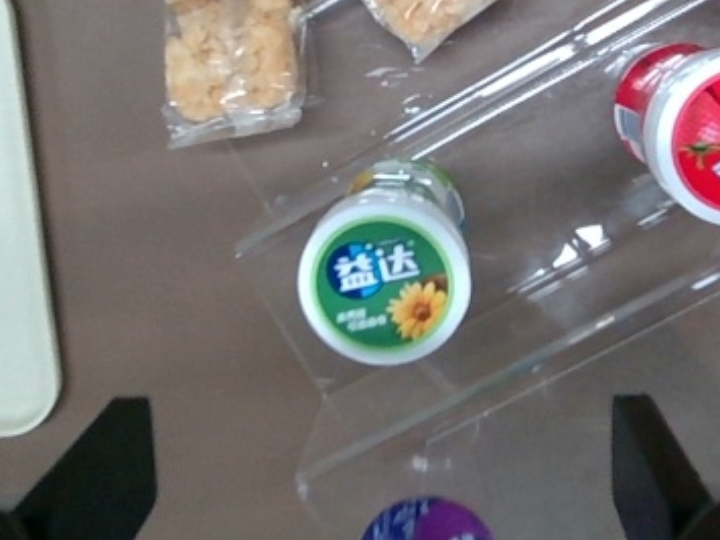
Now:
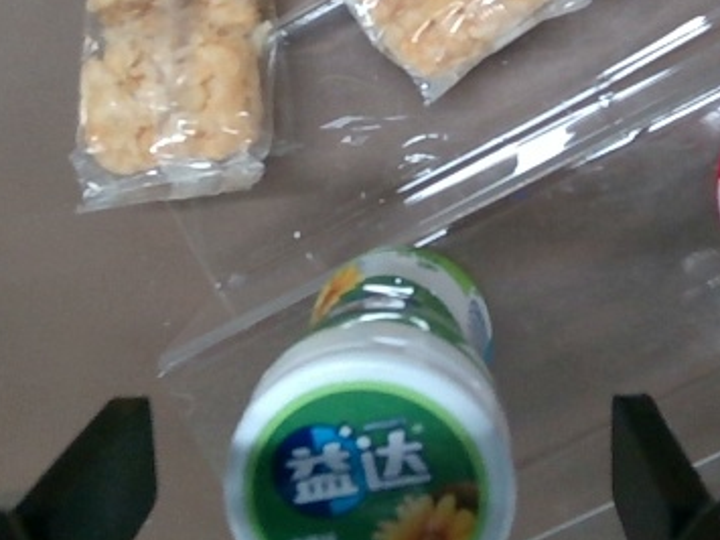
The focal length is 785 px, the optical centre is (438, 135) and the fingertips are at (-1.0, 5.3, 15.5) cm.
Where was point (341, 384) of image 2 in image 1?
[365, 219]
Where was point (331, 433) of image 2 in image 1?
[360, 247]
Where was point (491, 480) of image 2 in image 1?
[455, 272]
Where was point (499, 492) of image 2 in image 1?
[459, 279]
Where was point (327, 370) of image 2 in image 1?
[356, 211]
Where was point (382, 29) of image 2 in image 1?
[383, 10]
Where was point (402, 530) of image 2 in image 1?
[404, 305]
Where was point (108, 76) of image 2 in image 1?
[185, 50]
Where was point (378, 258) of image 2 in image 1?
[385, 164]
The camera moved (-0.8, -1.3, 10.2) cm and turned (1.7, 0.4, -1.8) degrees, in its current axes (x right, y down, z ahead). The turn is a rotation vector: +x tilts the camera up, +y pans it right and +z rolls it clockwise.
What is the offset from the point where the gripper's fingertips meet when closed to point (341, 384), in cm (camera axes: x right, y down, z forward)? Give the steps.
Same point in image 1: (365, 219)
Lens distortion: small
Corrected for the turn = (365, 219) rotated by (-1.7, -0.4, 1.8) degrees = (356, 240)
Disparity in y = 240 - 384 = -144 px
Pixels from centre = 240 - 135 = 105 px
Depth = (focal length * move down - pixels from centre * move ahead) / disparity = (785 * (-1.3) - 105 * 10.2) / (-144) = (-1020.5 - 1071) / (-144) = -2091.5 / (-144) = 14.5 cm
Right of the camera = (x - centre x) * depth / focal length = (341 - 438) * 14.5 / 785 = -1.8 cm
Down from the camera = (y - centre y) * depth / focal length = (384 - 135) * 14.5 / 785 = 4.6 cm
From the fingertips = (right, down, depth) - fingertips = (-1.8, 4.6, 14.5) - (-1.0, 5.3, 15.5) = (-0.8, -0.7, -1.0) cm
Between the fingers? yes
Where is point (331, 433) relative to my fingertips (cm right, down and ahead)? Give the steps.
Same point in image 1: (360, 247)
Lens distortion: small
Corrected for the turn = (360, 247) rotated by (-1.7, -0.4, 1.8) degrees = (350, 268)
Disparity in y = 268 - 433 = -165 px
Pixels from centre = 268 - 135 = 133 px
Depth = (focal length * move down - pixels from centre * move ahead) / disparity = (785 * (-1.3) - 133 * 10.2) / (-165) = (-1020.5 - 1356.6) / (-165) = -2377.1 / (-165) = 14.4 cm
Right of the camera = (x - centre x) * depth / focal length = (331 - 438) * 14.4 / 785 = -2.0 cm
Down from the camera = (y - centre y) * depth / focal length = (433 - 135) * 14.4 / 785 = 5.5 cm
From the fingertips = (right, down, depth) - fingertips = (-2.0, 5.5, 14.4) - (-1.0, 5.3, 15.5) = (-1.0, 0.2, -1.1) cm
Between the fingers? yes
